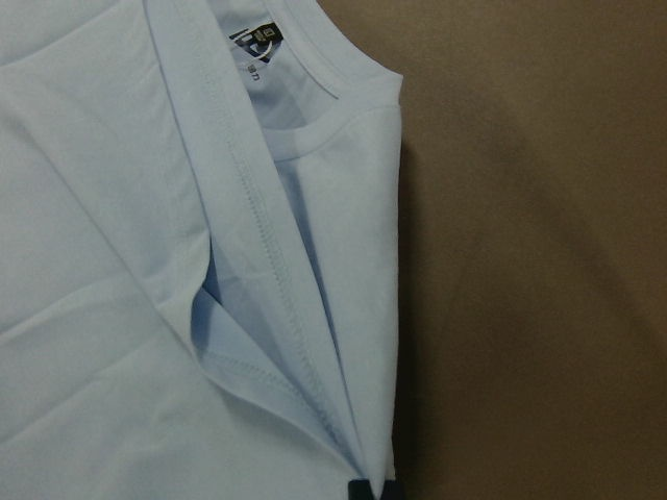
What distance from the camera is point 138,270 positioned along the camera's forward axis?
261mm

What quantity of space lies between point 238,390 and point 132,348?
80 millimetres

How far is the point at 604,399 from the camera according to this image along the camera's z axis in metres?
0.198

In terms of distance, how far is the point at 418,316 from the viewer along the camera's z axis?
8.82 inches

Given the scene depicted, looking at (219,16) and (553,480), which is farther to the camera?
(219,16)

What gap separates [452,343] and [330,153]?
0.106 m

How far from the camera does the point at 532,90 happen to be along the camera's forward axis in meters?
0.227

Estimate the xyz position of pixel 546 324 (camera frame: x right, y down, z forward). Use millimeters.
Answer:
(92, 33, 209)

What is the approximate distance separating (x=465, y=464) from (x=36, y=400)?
234mm

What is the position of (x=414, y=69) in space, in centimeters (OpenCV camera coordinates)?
(4.0, -9.1, 24.4)

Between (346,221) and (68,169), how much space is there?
186mm

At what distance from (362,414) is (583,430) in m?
0.097

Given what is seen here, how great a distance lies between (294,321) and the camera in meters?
0.204

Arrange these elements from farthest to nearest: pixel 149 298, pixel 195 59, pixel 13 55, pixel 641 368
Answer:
pixel 13 55 → pixel 195 59 → pixel 149 298 → pixel 641 368

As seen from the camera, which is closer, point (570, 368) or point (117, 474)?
point (570, 368)

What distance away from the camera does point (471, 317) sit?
0.218 m

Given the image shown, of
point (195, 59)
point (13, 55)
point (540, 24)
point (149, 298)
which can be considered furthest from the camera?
point (13, 55)

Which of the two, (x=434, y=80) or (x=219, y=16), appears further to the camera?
(x=219, y=16)

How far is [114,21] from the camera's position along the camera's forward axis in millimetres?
304

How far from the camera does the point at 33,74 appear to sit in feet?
1.034

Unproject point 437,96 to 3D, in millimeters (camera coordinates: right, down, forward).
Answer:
(51, -76, 239)

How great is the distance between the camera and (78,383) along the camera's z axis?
0.876ft

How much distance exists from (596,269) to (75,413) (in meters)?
0.274
